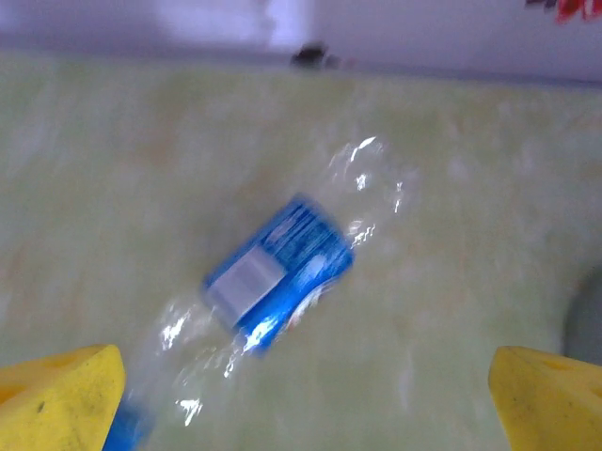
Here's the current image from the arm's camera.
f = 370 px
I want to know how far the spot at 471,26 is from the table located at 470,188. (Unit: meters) 0.134 meters
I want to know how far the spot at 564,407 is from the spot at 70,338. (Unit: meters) 0.261 meters
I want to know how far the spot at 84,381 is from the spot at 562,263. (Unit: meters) 0.337 meters
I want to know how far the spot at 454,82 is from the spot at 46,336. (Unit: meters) 0.377 meters
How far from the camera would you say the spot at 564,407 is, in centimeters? 6.8 centimeters
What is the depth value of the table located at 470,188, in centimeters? 30.4 centimeters
